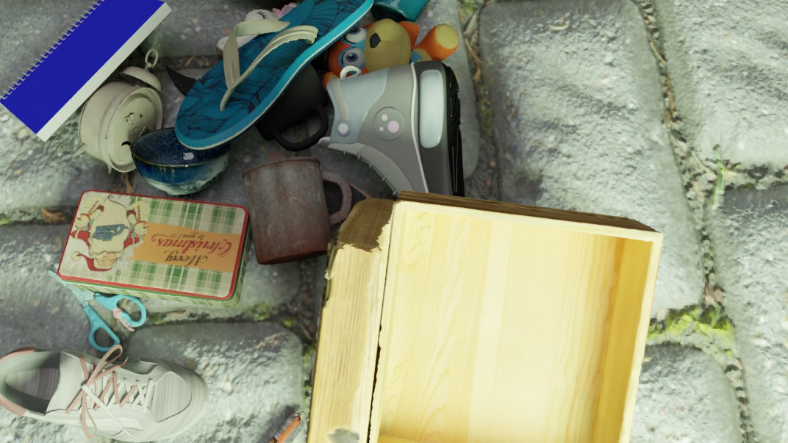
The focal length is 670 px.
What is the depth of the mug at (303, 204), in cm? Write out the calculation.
Edge pixels: (247, 200), (352, 200)
Actual size parallel to the image plane: about 11.9 cm
Apparent size = 352 - 247 = 105 px
Depth = focal length * actual size / apparent size = 670 * 11.9 / 105 = 75.9 cm
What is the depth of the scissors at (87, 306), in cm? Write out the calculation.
Edge pixels: (52, 270), (102, 352)
Actual size parallel to the image plane: about 11.2 cm
Apparent size = sqrt((102 - 52)^2 + (352 - 270)^2) = 96 px
Depth = focal length * actual size / apparent size = 670 * 11.2 / 96 = 78.2 cm
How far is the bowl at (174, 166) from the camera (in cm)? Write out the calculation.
Edge pixels: (131, 144), (224, 171)
Actual size parallel to the image plane: about 11.3 cm
Apparent size = sqrt((224 - 131)^2 + (171 - 144)^2) = 97 px
Depth = focal length * actual size / apparent size = 670 * 11.3 / 97 = 78.1 cm
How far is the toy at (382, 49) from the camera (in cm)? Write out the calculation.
Edge pixels: (327, 60), (457, 32)
Actual size parallel to the image plane: about 16.0 cm
Apparent size = sqrt((457 - 327)^2 + (60 - 32)^2) = 133 px
Depth = focal length * actual size / apparent size = 670 * 16.0 / 133 = 80.6 cm
